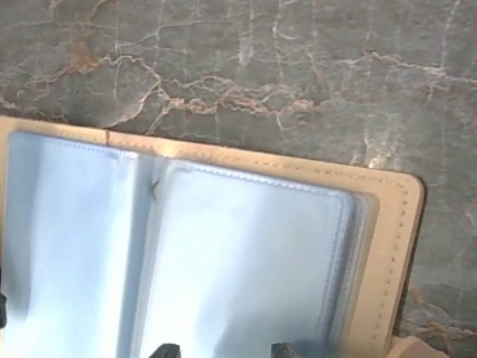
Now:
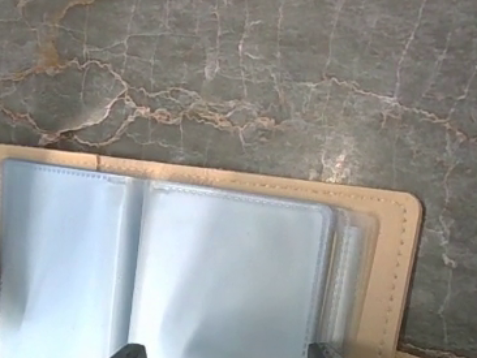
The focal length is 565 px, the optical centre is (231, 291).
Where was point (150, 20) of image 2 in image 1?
[181, 9]
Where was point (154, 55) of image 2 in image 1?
[186, 45]
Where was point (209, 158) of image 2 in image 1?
[246, 146]
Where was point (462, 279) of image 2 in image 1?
out of view
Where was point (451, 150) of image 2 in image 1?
out of view
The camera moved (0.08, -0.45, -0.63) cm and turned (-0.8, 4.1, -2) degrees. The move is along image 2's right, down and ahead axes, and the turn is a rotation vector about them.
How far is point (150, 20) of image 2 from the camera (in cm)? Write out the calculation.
Match in image 1: (181, 9)
Lens distortion: small
Corrected for the turn = (181, 9) rotated by (0.8, -4.1, 2) degrees = (150, -6)
Parallax in y = -6 - 20 = -26 px
Pixels from centre = -6 - 291 = -297 px
Depth = (focal length · move down - pixels from centre · move ahead) / parallax = (565 · (-0.45) - (-297) · (-0.63)) / (-26) = (-254.25 - 187.11) / (-26) = -441.36 / (-26) = 17.0 cm
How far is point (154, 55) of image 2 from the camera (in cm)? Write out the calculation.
Match in image 1: (186, 45)
Lens distortion: small
Corrected for the turn = (186, 45) rotated by (0.8, -4.1, 2) degrees = (154, 31)
Parallax in y = 31 - 55 = -24 px
Pixels from centre = 31 - 291 = -260 px
Depth = (focal length · move down - pixels from centre · move ahead) / parallax = (565 · (-0.45) - (-260) · (-0.63)) / (-24) = (-254.25 - 163.8) / (-24) = -418.05 / (-24) = 17.4 cm
